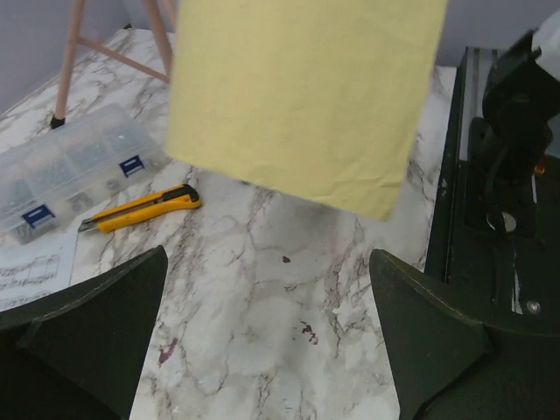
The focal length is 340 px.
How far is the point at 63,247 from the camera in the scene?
1.318ft

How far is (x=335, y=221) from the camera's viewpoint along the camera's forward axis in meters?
0.400

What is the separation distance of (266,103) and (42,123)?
549mm

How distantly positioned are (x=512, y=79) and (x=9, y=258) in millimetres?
570

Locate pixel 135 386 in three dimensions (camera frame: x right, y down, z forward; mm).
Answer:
(-51, 60, 118)

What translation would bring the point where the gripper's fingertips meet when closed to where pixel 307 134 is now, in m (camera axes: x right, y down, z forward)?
(0.021, -0.065, 0.047)

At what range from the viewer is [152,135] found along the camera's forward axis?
20.64 inches

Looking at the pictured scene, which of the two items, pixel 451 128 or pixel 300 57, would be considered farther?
pixel 451 128

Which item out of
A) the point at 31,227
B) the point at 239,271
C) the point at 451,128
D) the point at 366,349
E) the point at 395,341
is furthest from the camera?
the point at 451,128

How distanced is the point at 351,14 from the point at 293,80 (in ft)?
0.174

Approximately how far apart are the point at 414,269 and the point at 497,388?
2.24 inches

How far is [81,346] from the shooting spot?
3.41 inches

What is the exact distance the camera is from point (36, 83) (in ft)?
2.105

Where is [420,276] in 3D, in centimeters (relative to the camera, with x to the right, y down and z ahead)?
(4.4, 2.0, 11.0)

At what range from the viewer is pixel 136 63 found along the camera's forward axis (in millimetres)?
502

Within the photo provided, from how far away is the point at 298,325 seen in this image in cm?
32.7

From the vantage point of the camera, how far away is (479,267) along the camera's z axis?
35.0 cm

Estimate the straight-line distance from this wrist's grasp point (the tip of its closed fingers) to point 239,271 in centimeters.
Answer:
22.5

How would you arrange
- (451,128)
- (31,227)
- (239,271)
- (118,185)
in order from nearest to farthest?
(239,271) → (31,227) → (118,185) → (451,128)

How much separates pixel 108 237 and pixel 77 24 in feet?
0.912

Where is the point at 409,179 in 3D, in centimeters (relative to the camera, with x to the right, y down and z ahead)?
(16.0, -4.4, 43.3)

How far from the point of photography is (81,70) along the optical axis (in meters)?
0.671

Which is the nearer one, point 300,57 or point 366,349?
point 300,57

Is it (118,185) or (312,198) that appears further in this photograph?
(118,185)

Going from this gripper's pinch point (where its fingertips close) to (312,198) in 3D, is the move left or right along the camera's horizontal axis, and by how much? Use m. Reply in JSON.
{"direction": "right", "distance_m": 0.024}

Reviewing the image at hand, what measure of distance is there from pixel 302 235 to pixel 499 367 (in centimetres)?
33.0

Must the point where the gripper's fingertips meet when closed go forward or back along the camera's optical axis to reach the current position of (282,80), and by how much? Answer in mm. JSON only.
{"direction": "forward", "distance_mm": 42}
